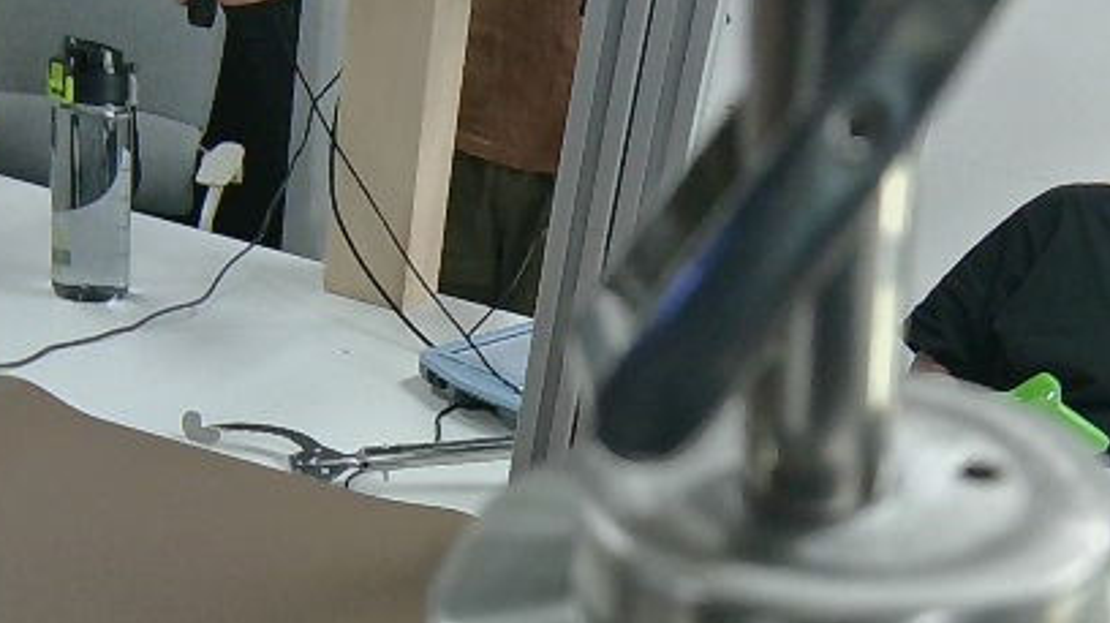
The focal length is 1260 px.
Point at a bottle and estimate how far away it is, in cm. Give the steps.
Location: (93, 85)
Opposite edges: (92, 42), (92, 300)
Apparent size = 300 - 42 = 258 px
Real size ≈ 23.6 cm
Distance from the camera = focal length × real size / apparent size = 1260 × 23.6 / 258 = 115.3 cm
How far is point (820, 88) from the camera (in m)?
0.126
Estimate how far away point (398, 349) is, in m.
1.241
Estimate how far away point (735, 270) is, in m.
0.129
